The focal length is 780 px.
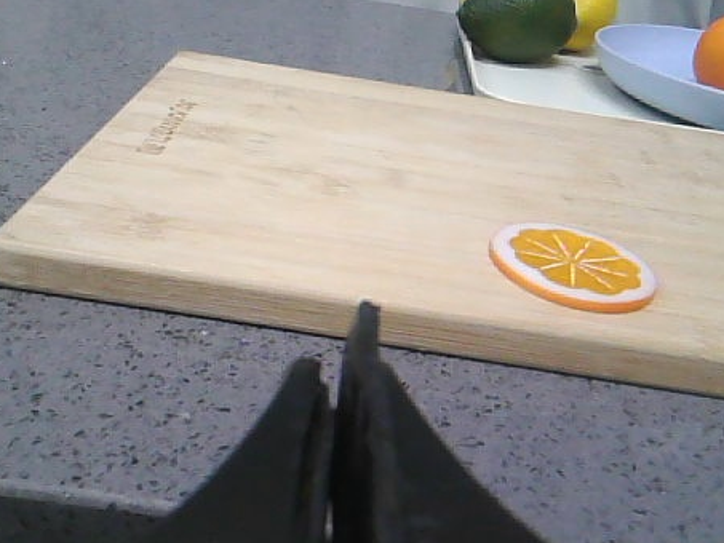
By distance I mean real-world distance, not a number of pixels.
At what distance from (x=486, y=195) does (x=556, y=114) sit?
139 millimetres

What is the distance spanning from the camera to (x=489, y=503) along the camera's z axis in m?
0.081

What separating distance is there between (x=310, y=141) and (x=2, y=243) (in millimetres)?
152

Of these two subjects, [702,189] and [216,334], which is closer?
[216,334]

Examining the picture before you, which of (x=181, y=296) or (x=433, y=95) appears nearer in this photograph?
(x=181, y=296)

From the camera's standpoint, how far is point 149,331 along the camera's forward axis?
9.58 inches

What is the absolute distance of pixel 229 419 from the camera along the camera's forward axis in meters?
0.215

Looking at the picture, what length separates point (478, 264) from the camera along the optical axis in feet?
0.916

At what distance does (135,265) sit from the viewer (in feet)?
0.808

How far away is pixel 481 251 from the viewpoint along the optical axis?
28.8 cm

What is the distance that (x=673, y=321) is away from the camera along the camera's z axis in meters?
0.264

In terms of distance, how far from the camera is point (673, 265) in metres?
0.300

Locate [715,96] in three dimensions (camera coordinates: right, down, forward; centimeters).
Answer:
(20.8, -10.3, 46.5)

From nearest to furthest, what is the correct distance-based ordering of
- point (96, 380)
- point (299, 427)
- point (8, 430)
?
point (299, 427) → point (8, 430) → point (96, 380)

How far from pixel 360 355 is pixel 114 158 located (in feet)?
0.735

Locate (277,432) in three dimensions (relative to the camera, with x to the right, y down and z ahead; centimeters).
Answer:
(-1.0, 2.0, 9.7)

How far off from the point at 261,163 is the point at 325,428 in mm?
226

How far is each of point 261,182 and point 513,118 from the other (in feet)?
0.581

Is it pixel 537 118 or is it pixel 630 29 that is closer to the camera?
pixel 537 118

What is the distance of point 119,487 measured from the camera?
18.9cm

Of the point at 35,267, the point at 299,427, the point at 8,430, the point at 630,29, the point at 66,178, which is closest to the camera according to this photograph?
the point at 299,427

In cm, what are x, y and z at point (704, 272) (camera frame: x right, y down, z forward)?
(12.8, 0.0, 29.9)

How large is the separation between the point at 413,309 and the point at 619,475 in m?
0.075
